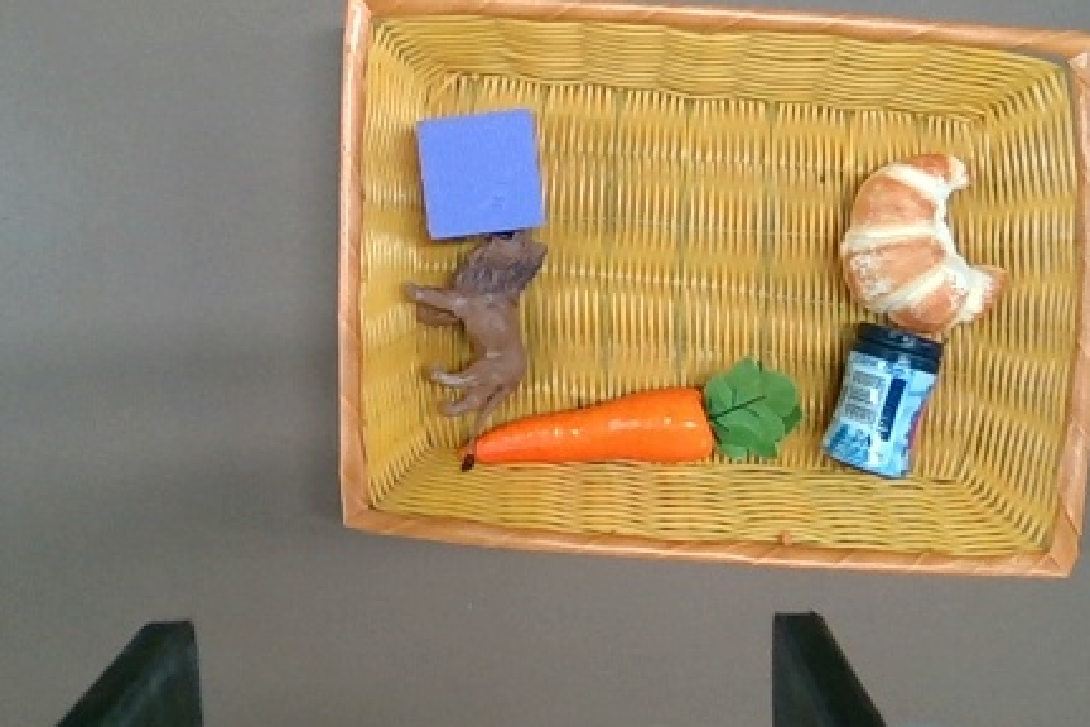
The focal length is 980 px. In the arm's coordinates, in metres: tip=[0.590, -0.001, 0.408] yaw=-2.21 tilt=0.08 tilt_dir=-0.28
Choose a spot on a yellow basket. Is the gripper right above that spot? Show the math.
Yellow basket: pixel (712, 21)
Going straight down, the gripper lands at: (549, 353)
Gap right in the picture ≈ 0.087 m
Gap up in the picture ≈ 0.173 m
Picture right, in the arm's axes = (cos(yaw), sin(yaw)) = (cos(-2.21), sin(-2.21)) = (-0.597, -0.803)
Picture up, in the arm's axes = (-sin(yaw), cos(yaw)) = (0.803, -0.597)
Move = gap right · picture right + gap up · picture up = 0.087 · (-0.597, -0.803) + 0.173 · (0.803, -0.597) = (0.087, -0.173) m
New position = tip + move = (0.590, -0.001) + (0.087, -0.173) = (0.677, -0.174) m
Length of the move = √(0.087² + (-0.173)²) = 0.194 m
Lined up (within 0.02 m)? 0.194 ≥ 0.02, so no
